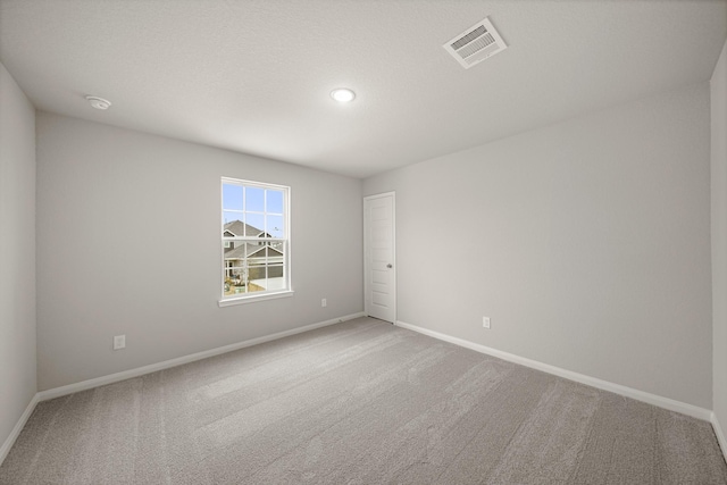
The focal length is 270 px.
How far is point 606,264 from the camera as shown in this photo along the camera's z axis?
2449mm

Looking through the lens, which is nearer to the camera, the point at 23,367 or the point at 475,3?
the point at 475,3

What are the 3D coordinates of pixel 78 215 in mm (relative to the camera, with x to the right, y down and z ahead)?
(-2602, -249, 2504)

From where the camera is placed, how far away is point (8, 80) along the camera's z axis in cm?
183

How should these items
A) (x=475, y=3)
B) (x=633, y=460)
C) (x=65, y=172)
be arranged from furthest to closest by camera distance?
(x=65, y=172), (x=633, y=460), (x=475, y=3)

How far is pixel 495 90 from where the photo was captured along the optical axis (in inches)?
83.8

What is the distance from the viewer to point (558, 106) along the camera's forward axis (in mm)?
2383

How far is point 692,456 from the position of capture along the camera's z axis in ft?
5.56

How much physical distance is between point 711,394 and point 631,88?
2359 millimetres

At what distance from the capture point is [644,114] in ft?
7.41

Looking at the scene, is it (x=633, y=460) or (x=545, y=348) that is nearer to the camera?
(x=633, y=460)

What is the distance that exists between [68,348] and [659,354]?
5.02 meters

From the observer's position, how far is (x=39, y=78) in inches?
75.7

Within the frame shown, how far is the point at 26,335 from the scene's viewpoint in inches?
84.3

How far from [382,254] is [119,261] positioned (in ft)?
10.9

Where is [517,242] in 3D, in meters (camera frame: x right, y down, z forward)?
(1.70, 0.00, 3.02)

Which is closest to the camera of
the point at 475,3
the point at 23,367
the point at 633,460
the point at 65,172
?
the point at 475,3

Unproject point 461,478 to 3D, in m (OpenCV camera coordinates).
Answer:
(0.56, 1.34, 1.55)

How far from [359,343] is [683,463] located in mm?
2772

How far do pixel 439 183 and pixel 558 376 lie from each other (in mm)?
2546

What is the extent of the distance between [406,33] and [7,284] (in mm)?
3028

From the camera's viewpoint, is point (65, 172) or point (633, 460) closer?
point (633, 460)

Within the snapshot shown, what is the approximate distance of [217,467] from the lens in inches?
64.4
